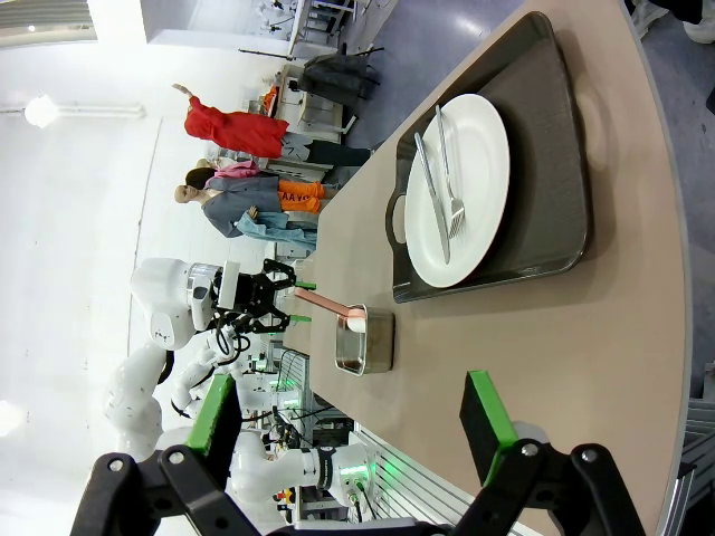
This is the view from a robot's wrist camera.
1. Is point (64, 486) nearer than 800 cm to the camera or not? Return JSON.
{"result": true}
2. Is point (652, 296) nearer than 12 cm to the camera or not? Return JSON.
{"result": false}
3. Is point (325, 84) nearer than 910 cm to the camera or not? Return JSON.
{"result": true}
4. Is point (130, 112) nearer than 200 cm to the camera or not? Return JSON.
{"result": false}
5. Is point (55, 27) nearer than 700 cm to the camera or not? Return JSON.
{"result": true}
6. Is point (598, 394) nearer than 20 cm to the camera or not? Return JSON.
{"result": false}
